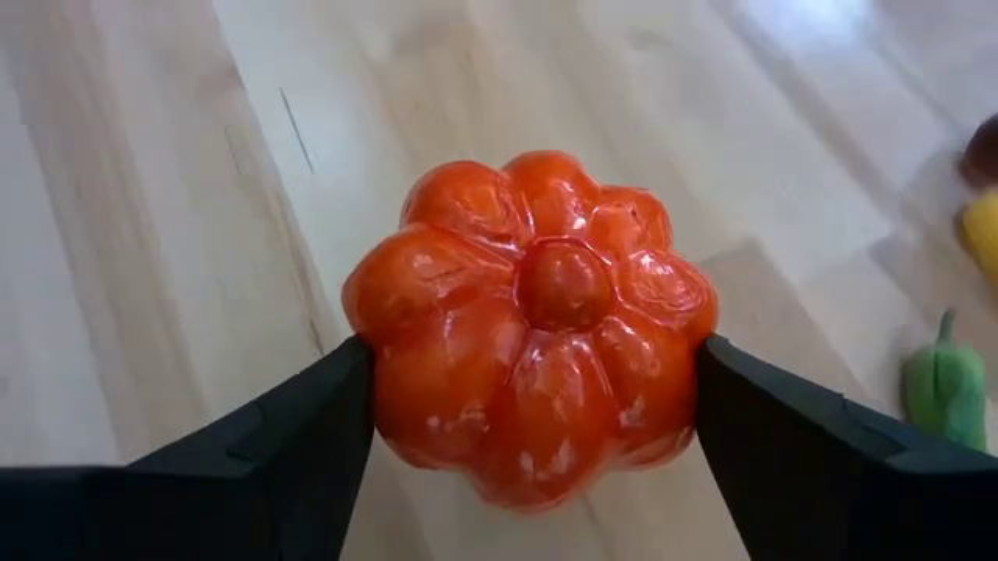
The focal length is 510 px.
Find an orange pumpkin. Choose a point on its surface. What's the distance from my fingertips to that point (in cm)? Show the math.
Where the fingertips would meet: at (545, 363), depth ≈ 10.9 cm
Orange pumpkin: at (532, 310), depth ≈ 9.5 cm
Ahead = object depth − fingertip depth = 9.5 − 10.9 = -1.4 cm
Right of the fingertips ≈ -0.4 cm
Down from the fingertips ≈ -1.2 cm
Total distance = √(ahead² + right² + down²) = √((-1.4)² + (-0.4)² + (-1.2)²) = 1.9 cm
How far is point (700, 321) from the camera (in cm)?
10.1
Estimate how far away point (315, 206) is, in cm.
17.2
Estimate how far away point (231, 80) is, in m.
0.189
